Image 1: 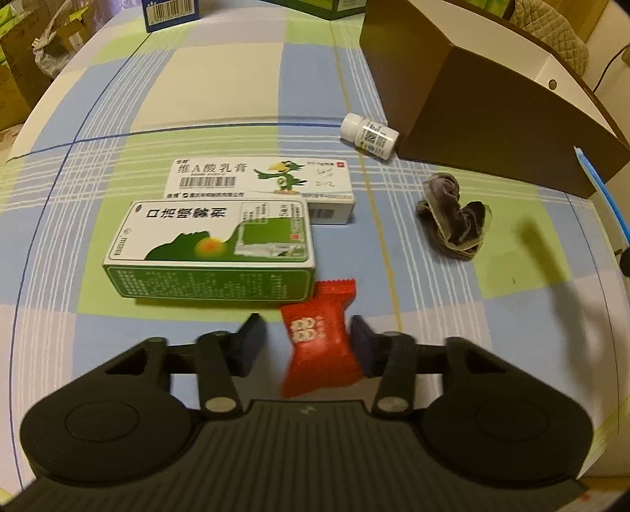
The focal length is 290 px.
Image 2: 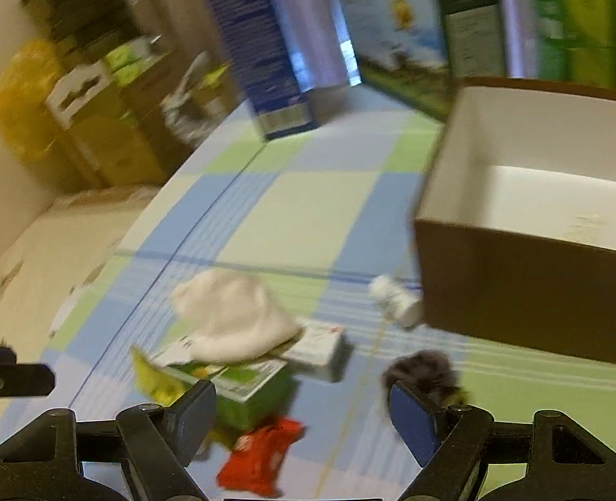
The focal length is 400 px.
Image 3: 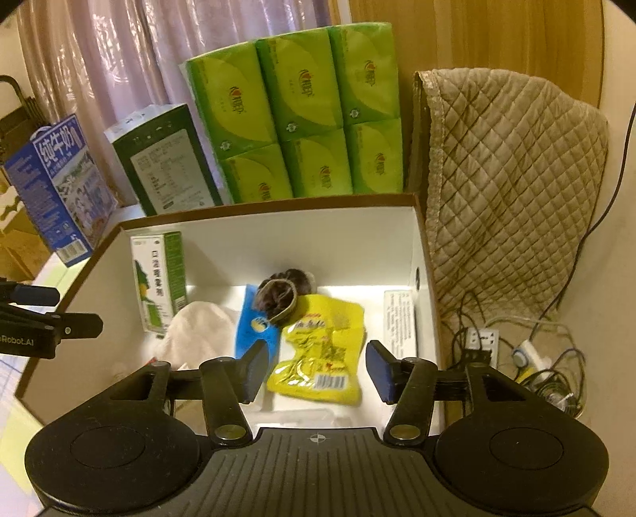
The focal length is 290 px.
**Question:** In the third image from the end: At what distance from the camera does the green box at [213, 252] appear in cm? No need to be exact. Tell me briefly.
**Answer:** Looks like 14 centimetres.

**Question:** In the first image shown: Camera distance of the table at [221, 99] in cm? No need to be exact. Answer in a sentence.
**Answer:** It's 26 centimetres away.

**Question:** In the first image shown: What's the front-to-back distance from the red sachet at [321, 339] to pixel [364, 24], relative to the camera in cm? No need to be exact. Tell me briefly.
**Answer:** About 17 centimetres.

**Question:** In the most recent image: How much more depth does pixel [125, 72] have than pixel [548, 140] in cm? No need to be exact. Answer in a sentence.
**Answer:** My estimate is 63 centimetres.

